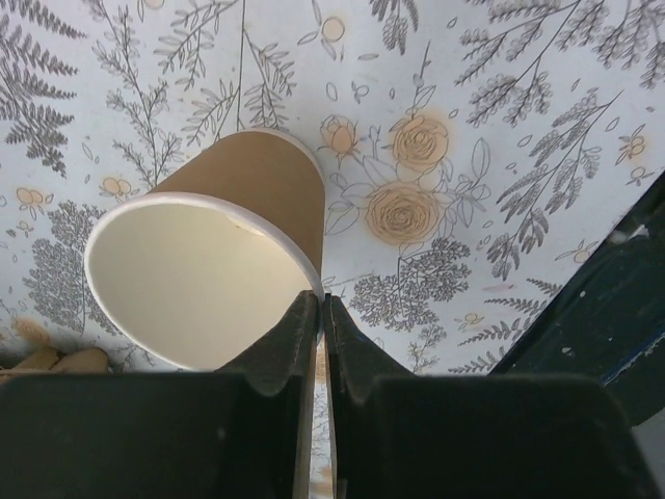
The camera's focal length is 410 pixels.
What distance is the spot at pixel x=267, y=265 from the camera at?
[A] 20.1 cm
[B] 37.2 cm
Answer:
[A] 20.1 cm
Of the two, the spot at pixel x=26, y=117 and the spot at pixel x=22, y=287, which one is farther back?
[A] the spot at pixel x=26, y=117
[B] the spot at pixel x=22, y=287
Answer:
[B] the spot at pixel x=22, y=287
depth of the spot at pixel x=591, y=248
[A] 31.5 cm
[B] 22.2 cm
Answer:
[B] 22.2 cm
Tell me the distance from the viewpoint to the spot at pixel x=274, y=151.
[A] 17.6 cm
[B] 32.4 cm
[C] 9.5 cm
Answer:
[A] 17.6 cm
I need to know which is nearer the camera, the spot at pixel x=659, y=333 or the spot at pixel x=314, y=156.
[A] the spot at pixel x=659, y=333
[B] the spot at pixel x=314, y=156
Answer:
[B] the spot at pixel x=314, y=156
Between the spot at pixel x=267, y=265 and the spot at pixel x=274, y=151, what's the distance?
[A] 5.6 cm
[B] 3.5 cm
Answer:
[A] 5.6 cm
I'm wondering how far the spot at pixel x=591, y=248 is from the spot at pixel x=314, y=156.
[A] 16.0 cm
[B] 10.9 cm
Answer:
[A] 16.0 cm
